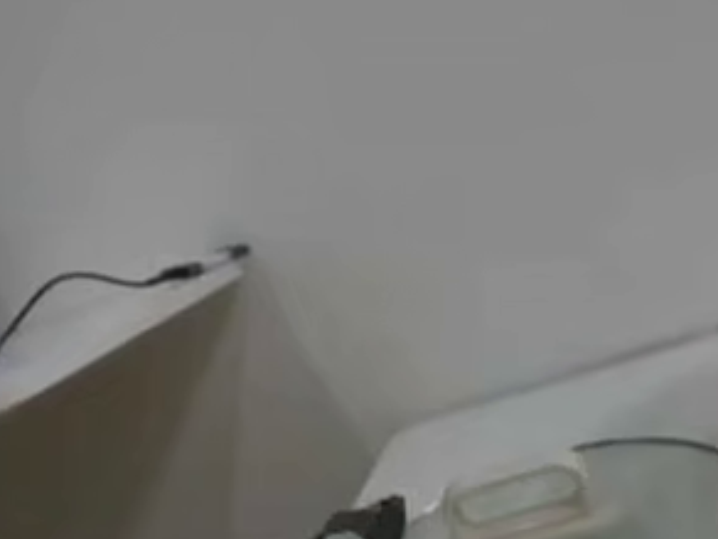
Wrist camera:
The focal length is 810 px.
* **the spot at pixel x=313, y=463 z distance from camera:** 0.84 m.
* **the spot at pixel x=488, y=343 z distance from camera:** 0.76 m.
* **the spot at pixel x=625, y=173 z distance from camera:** 0.69 m.
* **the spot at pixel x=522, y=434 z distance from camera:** 0.66 m.
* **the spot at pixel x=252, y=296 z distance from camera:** 0.82 m.
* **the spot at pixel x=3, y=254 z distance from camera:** 0.88 m.
